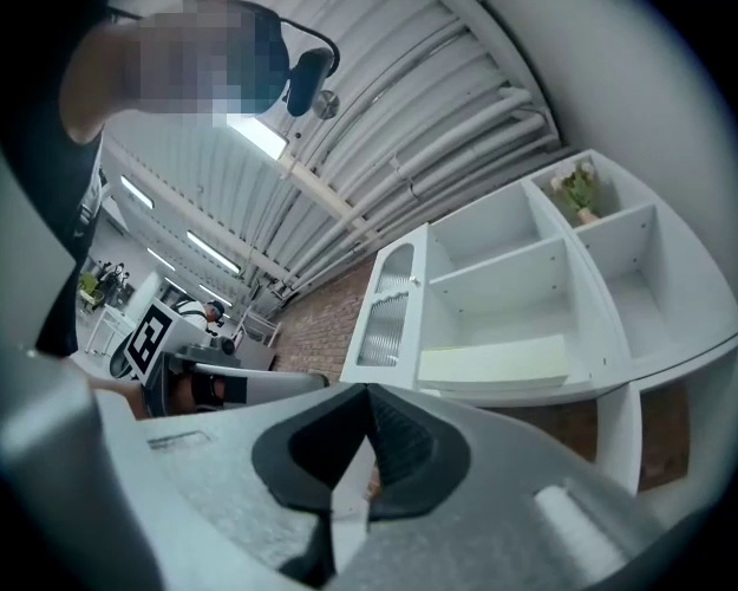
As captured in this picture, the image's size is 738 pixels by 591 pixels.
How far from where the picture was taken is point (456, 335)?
61.6 cm

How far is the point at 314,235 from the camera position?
2523mm

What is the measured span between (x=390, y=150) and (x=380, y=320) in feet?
5.133

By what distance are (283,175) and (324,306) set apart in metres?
1.540

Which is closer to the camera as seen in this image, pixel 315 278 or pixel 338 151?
pixel 338 151

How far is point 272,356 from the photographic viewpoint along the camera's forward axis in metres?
2.729

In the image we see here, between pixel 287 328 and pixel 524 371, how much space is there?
3137mm

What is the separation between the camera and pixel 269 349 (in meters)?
2.738

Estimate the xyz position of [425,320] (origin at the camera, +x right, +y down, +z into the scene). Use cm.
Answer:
(16.4, 7.4, 50.0)

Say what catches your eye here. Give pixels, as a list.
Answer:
- small plant (578,188)

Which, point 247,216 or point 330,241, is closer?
point 330,241

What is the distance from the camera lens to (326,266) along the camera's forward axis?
2.400 meters

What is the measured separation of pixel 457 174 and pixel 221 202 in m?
3.556

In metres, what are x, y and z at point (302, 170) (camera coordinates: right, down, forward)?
(-0.691, -1.299, 1.569)

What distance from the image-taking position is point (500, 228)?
63.7cm

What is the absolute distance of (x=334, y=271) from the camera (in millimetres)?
2420

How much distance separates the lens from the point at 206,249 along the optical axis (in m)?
3.131

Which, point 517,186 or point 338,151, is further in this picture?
point 338,151
